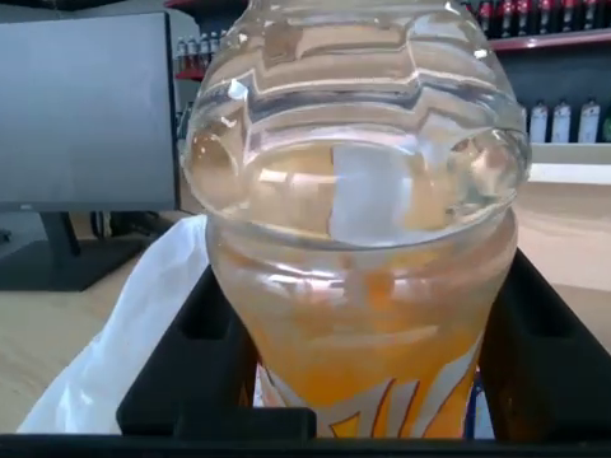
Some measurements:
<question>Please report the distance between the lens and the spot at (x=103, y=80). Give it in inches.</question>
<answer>The spot at (x=103, y=80) sits about 25.0 inches away.</answer>
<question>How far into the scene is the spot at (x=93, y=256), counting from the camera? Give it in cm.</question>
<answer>Roughly 73.2 centimetres from the viewpoint.</answer>
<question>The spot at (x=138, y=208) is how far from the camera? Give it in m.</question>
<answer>The spot at (x=138, y=208) sits about 0.640 metres away.</answer>
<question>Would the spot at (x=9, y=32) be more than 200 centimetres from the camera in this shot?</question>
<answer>no</answer>
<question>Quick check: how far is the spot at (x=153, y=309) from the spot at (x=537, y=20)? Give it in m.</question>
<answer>Around 1.704 metres.</answer>
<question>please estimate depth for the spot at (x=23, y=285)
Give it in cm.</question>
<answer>I'd estimate 65.7 centimetres.</answer>
